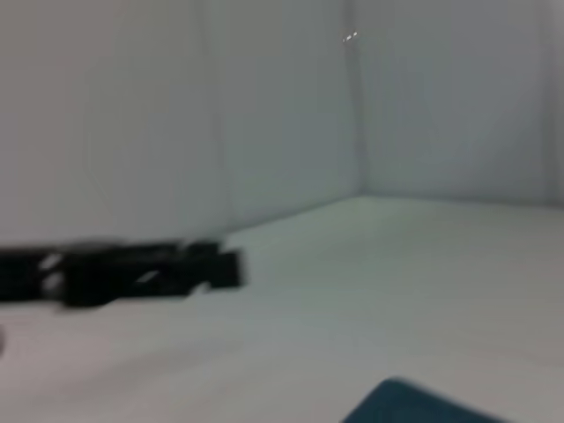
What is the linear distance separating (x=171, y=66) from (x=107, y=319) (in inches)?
17.62

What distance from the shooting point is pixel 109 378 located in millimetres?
415

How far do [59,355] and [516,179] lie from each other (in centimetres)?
82.1

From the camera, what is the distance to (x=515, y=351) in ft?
1.362

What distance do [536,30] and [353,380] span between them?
762 millimetres

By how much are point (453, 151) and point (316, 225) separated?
330 mm

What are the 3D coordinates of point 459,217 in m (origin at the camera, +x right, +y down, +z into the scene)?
(0.294, 0.007, 0.919)

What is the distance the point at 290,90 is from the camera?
1.028 meters

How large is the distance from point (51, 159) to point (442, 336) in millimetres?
543

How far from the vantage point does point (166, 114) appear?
2.746 ft

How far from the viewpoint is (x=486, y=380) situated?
0.375 metres

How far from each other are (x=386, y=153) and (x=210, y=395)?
2.881ft

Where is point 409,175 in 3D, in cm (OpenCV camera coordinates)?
(26.0, -8.0, 114.3)

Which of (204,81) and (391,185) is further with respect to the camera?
(391,185)

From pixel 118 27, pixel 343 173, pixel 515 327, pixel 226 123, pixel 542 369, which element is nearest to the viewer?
pixel 542 369

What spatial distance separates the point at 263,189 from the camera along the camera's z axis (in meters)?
1.003

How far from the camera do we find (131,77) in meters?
0.792

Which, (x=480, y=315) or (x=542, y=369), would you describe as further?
(x=480, y=315)

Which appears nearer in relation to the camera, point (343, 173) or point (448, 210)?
point (448, 210)

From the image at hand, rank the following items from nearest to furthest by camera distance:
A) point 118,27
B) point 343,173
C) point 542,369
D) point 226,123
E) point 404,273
point 542,369, point 404,273, point 118,27, point 226,123, point 343,173

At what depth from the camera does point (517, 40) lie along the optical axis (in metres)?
0.925

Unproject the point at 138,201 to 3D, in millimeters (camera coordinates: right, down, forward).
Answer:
(-226, -18, 814)

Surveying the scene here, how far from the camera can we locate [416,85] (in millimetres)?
1081
